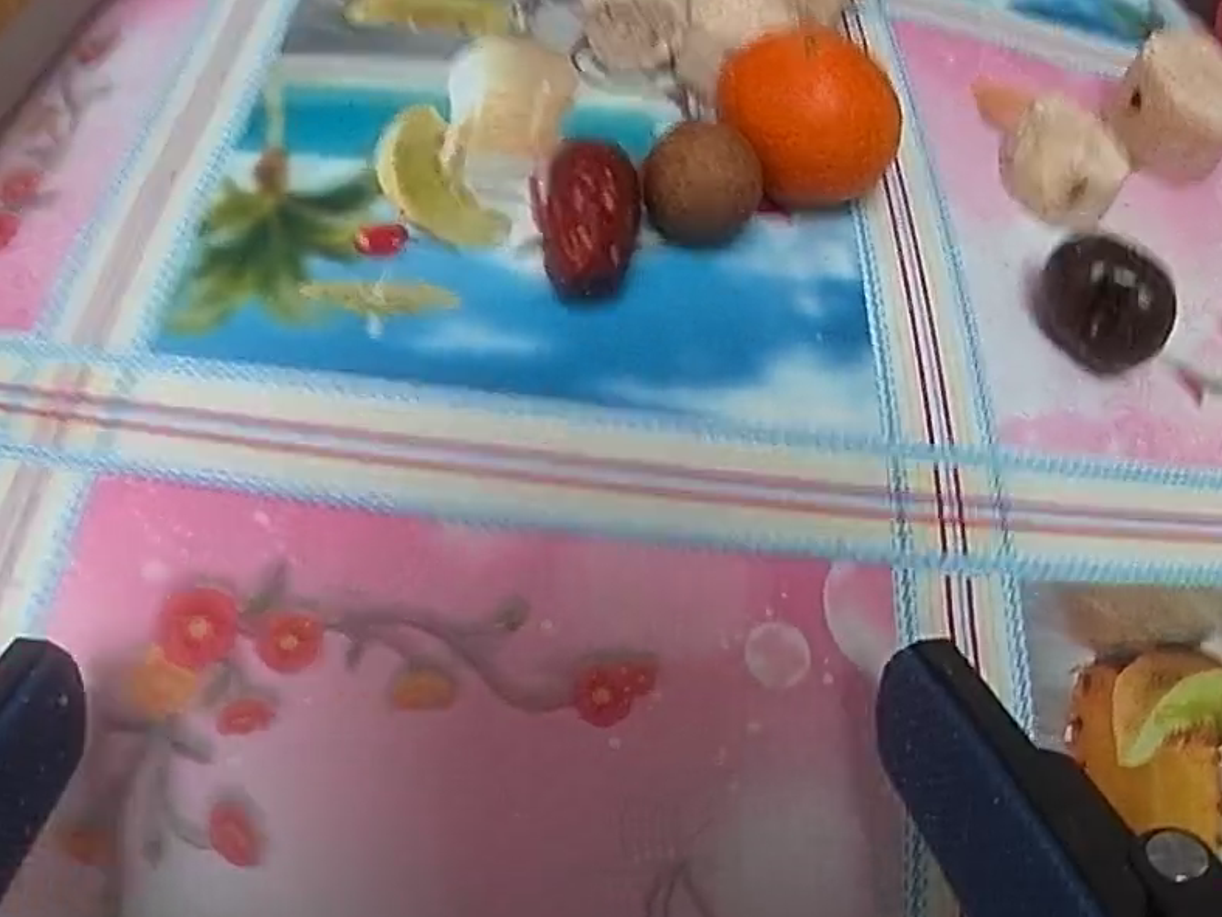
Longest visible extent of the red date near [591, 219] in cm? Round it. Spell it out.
three centimetres
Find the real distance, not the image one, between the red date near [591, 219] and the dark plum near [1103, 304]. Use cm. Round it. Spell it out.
nine centimetres
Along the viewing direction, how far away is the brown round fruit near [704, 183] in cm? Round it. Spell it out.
fifteen centimetres
